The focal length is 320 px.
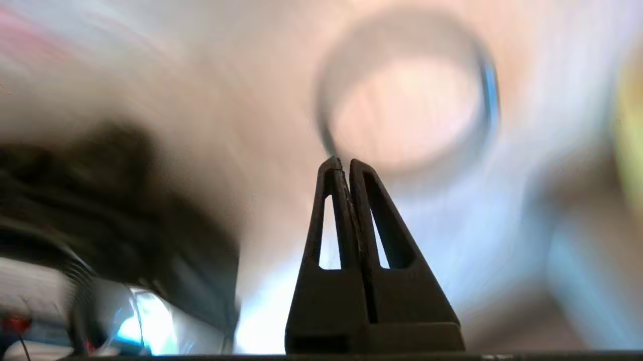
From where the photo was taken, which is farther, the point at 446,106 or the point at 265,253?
the point at 265,253

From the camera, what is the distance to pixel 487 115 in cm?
46.5

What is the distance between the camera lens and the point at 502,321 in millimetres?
804

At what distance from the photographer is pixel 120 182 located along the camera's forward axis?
40.1 centimetres

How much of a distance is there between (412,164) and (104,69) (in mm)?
453

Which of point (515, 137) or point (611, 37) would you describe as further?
point (515, 137)

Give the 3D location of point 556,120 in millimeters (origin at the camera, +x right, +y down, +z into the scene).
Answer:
(344, -91, 471)

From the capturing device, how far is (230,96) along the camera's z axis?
443 mm

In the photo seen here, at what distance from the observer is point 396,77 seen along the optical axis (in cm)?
43.0

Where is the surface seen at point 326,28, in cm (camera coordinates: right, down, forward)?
(0.5, -18.6, 39.1)

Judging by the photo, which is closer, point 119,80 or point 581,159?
point 119,80

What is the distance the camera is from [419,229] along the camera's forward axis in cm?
61.6

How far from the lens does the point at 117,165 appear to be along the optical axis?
1.354 feet

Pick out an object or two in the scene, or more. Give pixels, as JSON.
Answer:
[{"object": "hoop", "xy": [490, 84]}]

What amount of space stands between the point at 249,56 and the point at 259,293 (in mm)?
530

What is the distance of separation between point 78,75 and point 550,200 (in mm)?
725

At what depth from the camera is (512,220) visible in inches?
23.83

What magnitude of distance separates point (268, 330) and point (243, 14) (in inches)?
29.42
